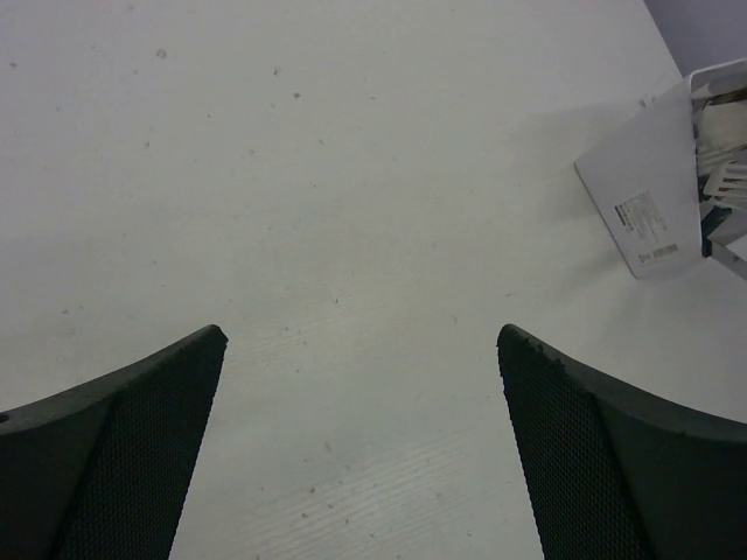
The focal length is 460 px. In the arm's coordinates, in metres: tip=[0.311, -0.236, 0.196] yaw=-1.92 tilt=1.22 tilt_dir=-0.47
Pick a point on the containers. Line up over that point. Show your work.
Containers: at (656, 187)
Going straight down, the gripper lands at: (278, 409)
Offset right in the picture ≈ 0.309 m
Offset up in the picture ≈ 0.197 m
Picture right, in the arm's axes = (cos(yaw), sin(yaw)) = (cos(-1.92), sin(-1.92)) = (-0.342, -0.940)
Picture up, in the arm's axes = (-sin(yaw), cos(yaw)) = (0.940, -0.342)
Move = offset right * picture right + offset up * picture up = 0.309 * (-0.342, -0.940) + 0.197 * (0.940, -0.342) = (0.080, -0.358) m
Goal = tip + move = (0.311, -0.236) + (0.080, -0.358) = (0.391, -0.594) m
Length of the move = sqrt(0.080^2 + (-0.358)^2) = 0.367 m
Lined up before the move (within 0.02 m)? 0.367 >= 0.02, so no
